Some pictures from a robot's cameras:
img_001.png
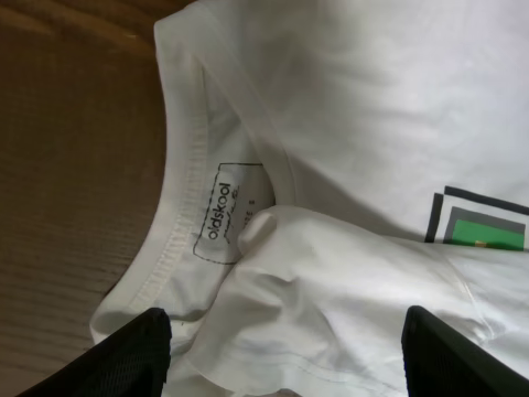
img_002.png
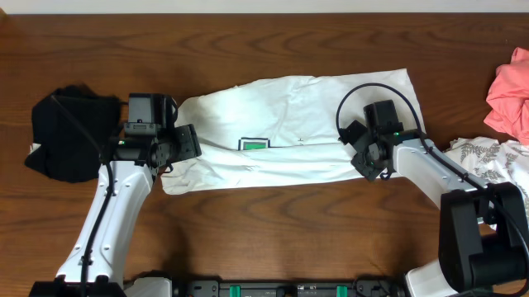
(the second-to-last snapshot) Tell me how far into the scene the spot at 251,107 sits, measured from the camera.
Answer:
20.6 cm.
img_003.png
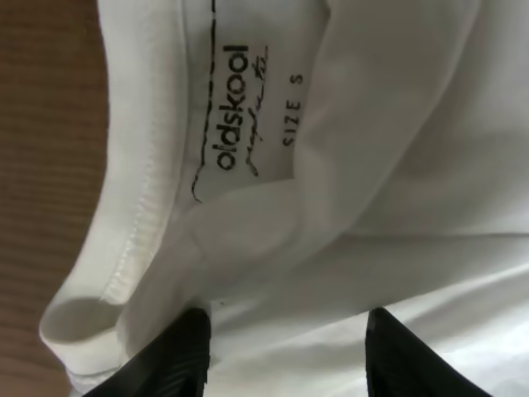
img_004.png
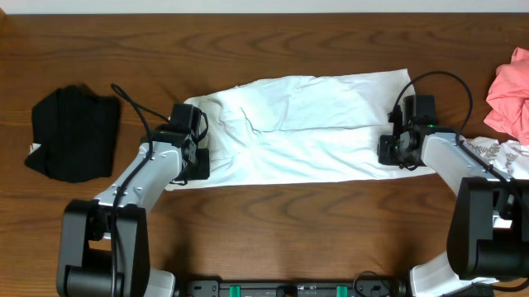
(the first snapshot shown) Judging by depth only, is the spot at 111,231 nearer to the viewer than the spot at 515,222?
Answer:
yes
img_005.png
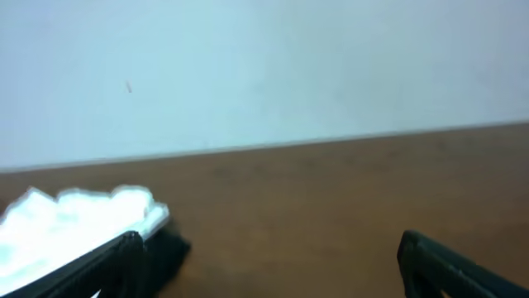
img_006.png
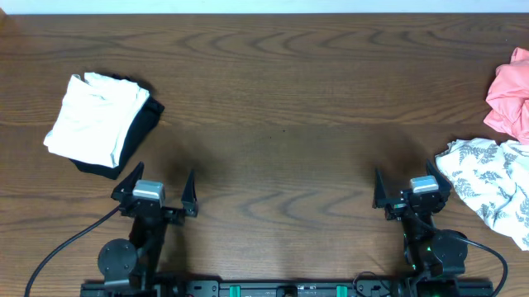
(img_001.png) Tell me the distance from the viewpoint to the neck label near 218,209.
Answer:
Somewhere near 20.7 cm.
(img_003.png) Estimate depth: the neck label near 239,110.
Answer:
9.7 cm or so.
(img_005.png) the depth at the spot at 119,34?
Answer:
Roughly 52.9 cm from the viewpoint.
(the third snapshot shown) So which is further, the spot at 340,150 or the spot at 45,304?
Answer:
The more distant is the spot at 45,304.
